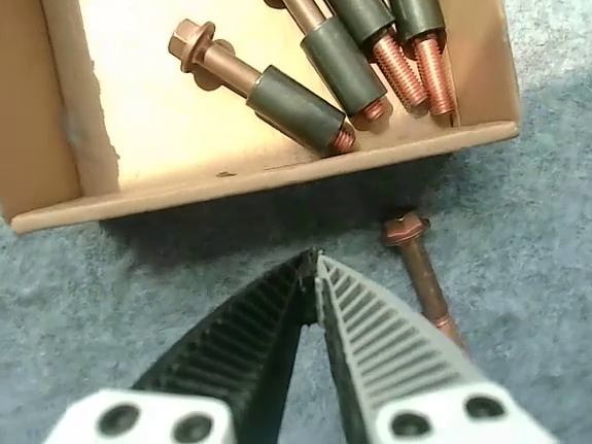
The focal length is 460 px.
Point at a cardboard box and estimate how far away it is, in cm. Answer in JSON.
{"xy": [110, 134], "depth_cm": 17.8}
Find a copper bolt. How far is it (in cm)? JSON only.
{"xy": [436, 80], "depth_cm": 18.3}
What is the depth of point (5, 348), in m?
0.175
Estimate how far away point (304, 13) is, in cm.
17.5
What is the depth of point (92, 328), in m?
0.179
